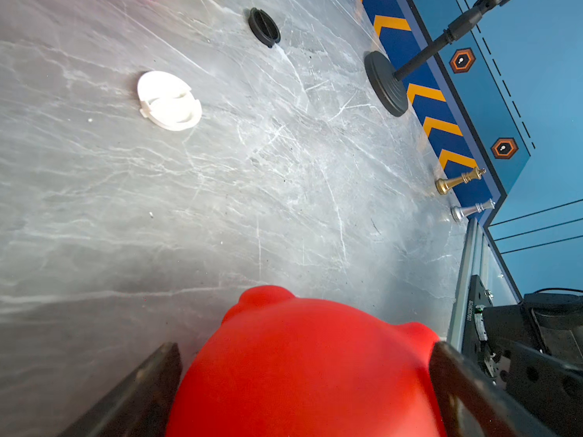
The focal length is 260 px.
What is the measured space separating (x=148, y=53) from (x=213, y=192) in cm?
9.1

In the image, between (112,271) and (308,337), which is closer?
(308,337)

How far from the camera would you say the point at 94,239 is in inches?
4.82

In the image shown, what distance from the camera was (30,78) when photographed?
12.4 cm

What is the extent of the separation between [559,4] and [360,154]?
0.48 meters

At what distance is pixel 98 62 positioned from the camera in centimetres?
14.6

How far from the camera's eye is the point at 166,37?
0.18 meters

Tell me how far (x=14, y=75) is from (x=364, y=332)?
0.583ft

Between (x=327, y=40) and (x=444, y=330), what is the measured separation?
392 millimetres

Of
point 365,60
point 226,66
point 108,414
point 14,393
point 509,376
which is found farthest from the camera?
point 365,60

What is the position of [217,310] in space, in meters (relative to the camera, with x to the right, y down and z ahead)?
(-0.040, 0.047, 0.150)

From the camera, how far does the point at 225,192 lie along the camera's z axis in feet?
0.57

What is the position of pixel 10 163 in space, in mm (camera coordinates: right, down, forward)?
(-112, -21, 111)

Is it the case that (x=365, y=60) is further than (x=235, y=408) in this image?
Yes

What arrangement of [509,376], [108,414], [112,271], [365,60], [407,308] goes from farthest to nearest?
1. [365,60]
2. [407,308]
3. [509,376]
4. [112,271]
5. [108,414]

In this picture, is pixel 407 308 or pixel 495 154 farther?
pixel 495 154

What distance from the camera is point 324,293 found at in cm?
20.7

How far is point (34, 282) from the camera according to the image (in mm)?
107

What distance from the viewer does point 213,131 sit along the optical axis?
182 millimetres

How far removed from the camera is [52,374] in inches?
4.10

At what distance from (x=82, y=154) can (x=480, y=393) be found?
176 mm

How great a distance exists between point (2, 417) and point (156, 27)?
199 mm

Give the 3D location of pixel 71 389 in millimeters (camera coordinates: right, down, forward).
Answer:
(-82, 60, 106)
